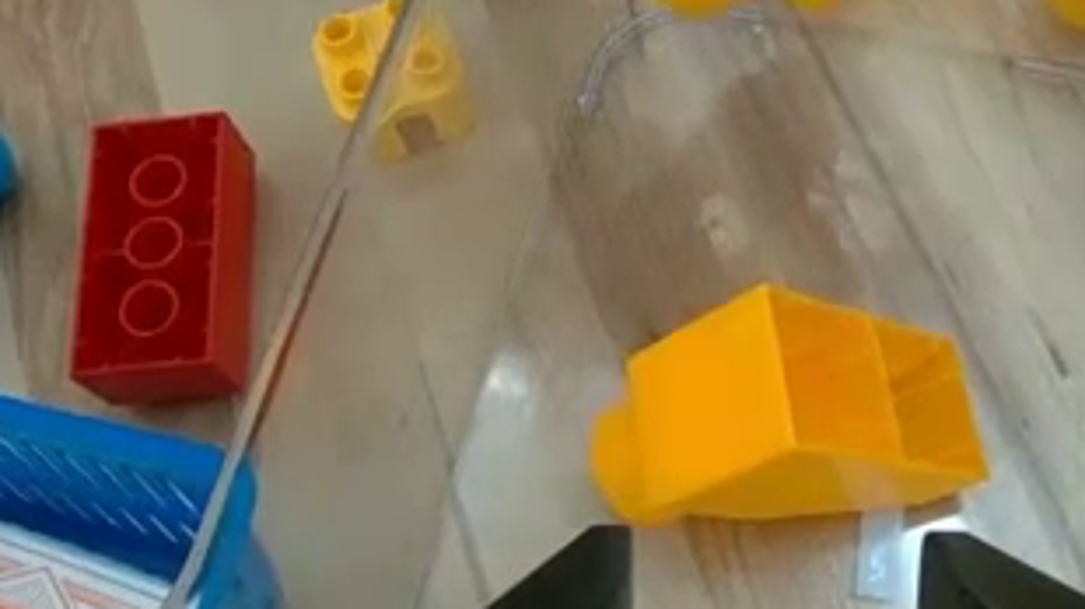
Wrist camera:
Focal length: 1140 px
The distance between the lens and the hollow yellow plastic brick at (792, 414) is 19.6 cm.
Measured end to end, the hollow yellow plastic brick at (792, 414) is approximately 7.5 cm.
